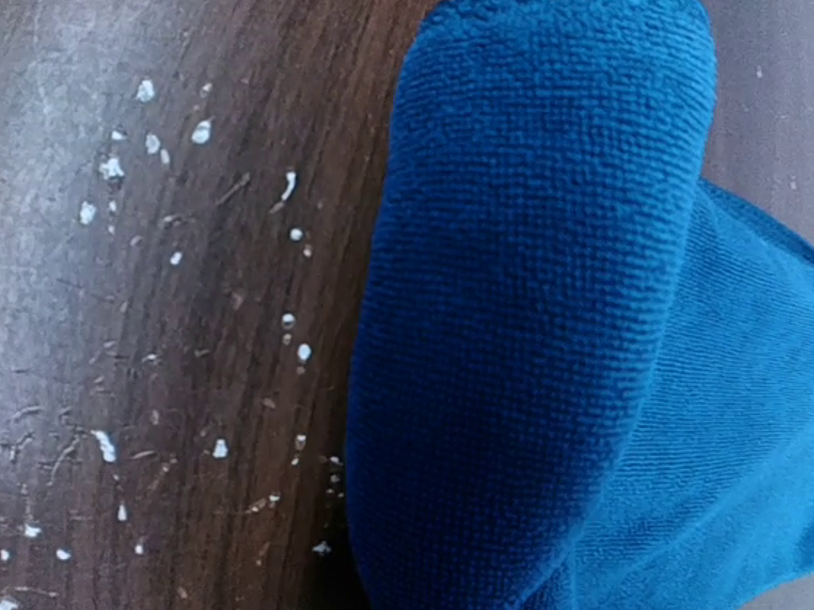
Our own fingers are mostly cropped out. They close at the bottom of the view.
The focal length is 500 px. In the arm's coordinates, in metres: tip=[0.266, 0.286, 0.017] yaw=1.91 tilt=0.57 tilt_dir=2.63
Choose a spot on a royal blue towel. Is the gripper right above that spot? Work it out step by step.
Royal blue towel: at (609, 369)
Where the gripper would land: (417, 568)
Gap right in the image ≈ 0.004 m
Gap up in the image ≈ 0.050 m
Image right, in the arm's axes = (cos(yaw), sin(yaw)) = (cos(1.91), sin(1.91)) = (-0.333, 0.943)
Image up, in the arm's axes = (-sin(yaw), cos(yaw)) = (-0.943, -0.333)
Move = gap right × image right + gap up × image up = 0.004 × (-0.333, 0.943) + 0.050 × (-0.943, -0.333) = (-0.048, -0.013) m
Target = tip + move = (0.266, 0.286) + (-0.048, -0.013) = (0.218, 0.273) m
Length of the move = √((-0.048)² + (-0.013)²) = 0.050 m
Lined up (within 0.02 m)? 0.050 ≥ 0.02, so no
